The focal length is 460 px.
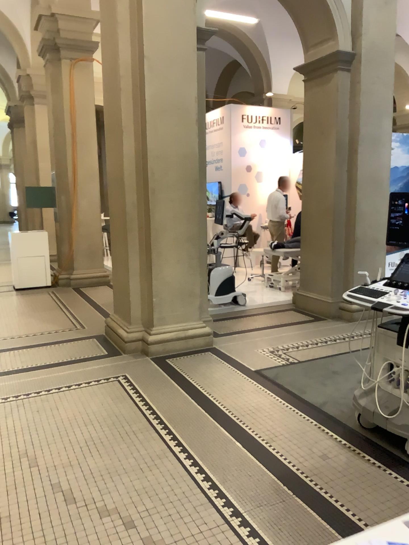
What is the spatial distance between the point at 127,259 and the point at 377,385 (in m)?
2.76

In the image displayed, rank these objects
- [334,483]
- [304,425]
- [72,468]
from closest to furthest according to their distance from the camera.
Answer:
1. [334,483]
2. [72,468]
3. [304,425]

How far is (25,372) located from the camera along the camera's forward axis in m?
4.08

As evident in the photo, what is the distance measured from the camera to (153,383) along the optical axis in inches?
150

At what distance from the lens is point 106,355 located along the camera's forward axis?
4488 millimetres

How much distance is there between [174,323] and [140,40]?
2.72 m

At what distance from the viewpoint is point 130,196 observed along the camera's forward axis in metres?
4.48

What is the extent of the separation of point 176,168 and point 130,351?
188 cm

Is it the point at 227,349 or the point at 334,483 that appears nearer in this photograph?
the point at 334,483

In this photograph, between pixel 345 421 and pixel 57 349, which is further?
pixel 57 349

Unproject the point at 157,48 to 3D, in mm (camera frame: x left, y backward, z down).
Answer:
(443, -4227, -2060)

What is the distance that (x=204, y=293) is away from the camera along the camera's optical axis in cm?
482

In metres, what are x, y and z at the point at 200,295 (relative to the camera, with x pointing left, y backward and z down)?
(0.05, -4.77, 0.26)

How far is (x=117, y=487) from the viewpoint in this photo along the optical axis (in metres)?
2.46

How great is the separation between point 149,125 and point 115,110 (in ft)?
1.73

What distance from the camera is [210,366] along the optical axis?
418 cm

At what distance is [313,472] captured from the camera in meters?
2.55

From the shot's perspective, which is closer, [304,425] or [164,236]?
[304,425]

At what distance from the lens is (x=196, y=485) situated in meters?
2.46

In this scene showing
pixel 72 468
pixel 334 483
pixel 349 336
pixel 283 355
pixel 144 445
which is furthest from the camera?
pixel 349 336

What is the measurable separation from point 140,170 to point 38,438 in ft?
8.21

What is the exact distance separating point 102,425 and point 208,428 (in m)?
0.73

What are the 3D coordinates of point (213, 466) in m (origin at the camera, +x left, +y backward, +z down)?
(-0.04, -2.63, 1.13)
